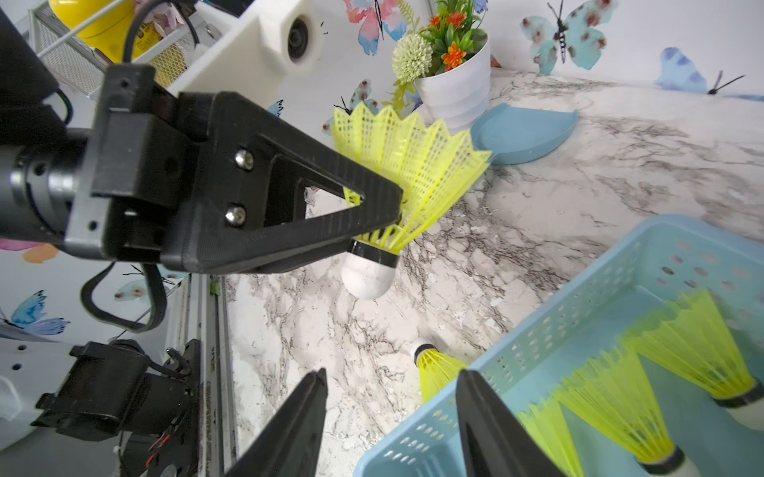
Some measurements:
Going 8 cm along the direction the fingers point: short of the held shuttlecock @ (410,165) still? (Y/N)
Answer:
N.
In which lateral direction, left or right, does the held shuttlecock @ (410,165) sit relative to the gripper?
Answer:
Right.
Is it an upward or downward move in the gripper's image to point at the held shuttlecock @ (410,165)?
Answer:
Up.
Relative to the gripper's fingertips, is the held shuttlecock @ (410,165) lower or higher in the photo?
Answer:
Higher.
